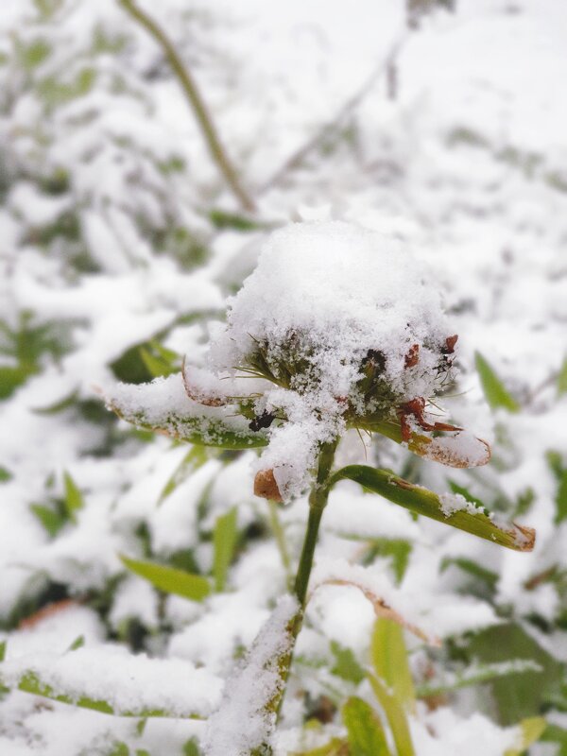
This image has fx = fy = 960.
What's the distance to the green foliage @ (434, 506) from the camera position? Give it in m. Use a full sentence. Along the camera's viewing axis, the green foliage @ (434, 506) is 0.157 meters out.
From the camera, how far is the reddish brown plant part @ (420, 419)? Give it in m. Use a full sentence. The distance between the lens and the reddish brown plant part @ (420, 419) is 0.156 meters.
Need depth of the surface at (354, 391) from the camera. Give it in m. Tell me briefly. The scene depth at the surface at (354, 391) is 0.159 meters.
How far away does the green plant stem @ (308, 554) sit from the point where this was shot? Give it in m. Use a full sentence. From where the picture was taken, the green plant stem @ (308, 554) is about 0.170 meters away.
